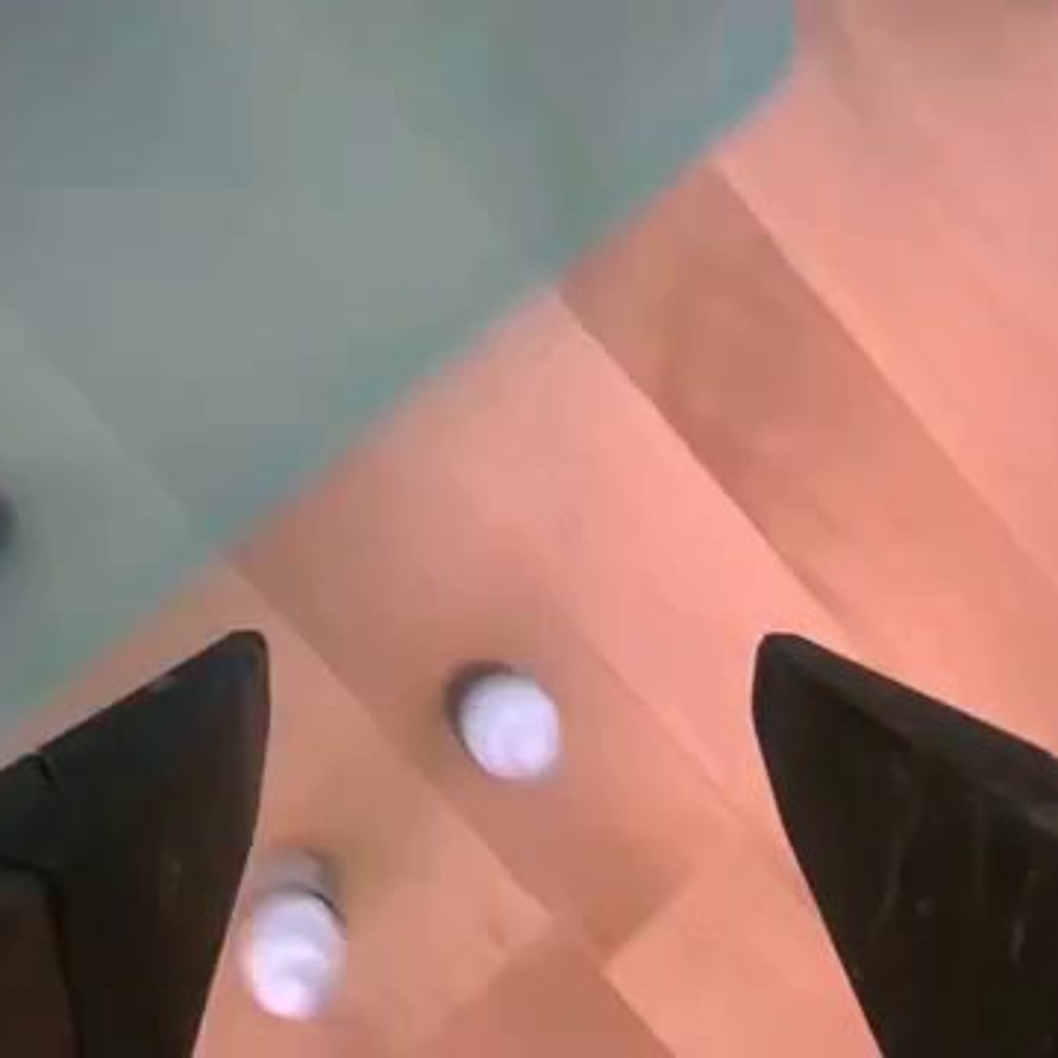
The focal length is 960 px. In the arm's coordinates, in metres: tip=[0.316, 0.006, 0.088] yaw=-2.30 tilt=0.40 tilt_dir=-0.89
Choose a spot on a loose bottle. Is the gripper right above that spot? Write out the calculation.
Loose bottle: at (504, 721)
Spot straight below the gripper: (455, 633)
Error right in the image ≈ 0.007 m
Error up in the image ≈ -0.015 m
Image right, in the arm's axes = (cos(yaw), sin(yaw)) = (cos(-2.30), sin(-2.30)) = (-0.666, -0.746)
Image up, in the arm's axes = (-sin(yaw), cos(yaw)) = (0.746, -0.666)
Move = error right * image right + error up * image up = 0.007 * (-0.666, -0.746) + (-0.015) * (0.746, -0.666) = (-0.016, 0.005) m
Target = tip + move = (0.316, 0.006) + (-0.016, 0.005) = (0.300, 0.011) m
Length of the move = sqrt((-0.016)^2 + 0.005^2) = 0.017 m
Lined up (within 0.02 m)? 0.017 < 0.02, so yes
